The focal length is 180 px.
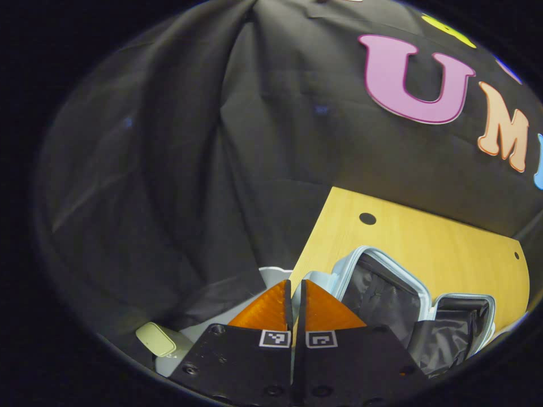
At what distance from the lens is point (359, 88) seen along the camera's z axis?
1.125ft

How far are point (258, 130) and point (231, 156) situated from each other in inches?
5.44

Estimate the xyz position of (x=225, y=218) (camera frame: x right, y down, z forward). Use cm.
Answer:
(-18.1, 6.5, 69.0)

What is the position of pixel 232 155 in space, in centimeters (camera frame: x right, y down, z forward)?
(-13.9, -18.5, 59.4)

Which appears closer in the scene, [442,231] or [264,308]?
[264,308]

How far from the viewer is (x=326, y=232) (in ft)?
1.481

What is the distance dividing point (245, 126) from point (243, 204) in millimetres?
350

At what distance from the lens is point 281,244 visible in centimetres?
88.1

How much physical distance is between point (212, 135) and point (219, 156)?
0.084 meters

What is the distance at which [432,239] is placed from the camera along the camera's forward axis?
1.199 feet

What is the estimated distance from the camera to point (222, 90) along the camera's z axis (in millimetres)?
435

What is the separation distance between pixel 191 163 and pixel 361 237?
1.753 feet

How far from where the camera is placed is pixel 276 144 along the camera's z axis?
574 mm

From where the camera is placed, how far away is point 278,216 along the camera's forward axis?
76.6 cm

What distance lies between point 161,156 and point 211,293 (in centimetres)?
74.5

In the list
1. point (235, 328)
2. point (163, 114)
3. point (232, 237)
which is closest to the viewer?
point (235, 328)

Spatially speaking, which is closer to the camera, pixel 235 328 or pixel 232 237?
pixel 235 328

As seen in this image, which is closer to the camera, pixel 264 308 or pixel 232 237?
pixel 264 308

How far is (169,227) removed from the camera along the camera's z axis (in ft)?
1.679

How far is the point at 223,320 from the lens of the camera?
0.798 metres

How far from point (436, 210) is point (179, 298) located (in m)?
1.129

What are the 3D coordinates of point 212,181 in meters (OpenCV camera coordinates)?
(-0.200, -0.085, 0.590)

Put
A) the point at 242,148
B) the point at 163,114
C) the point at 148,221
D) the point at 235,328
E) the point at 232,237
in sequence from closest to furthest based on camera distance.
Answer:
the point at 235,328 → the point at 163,114 → the point at 148,221 → the point at 242,148 → the point at 232,237
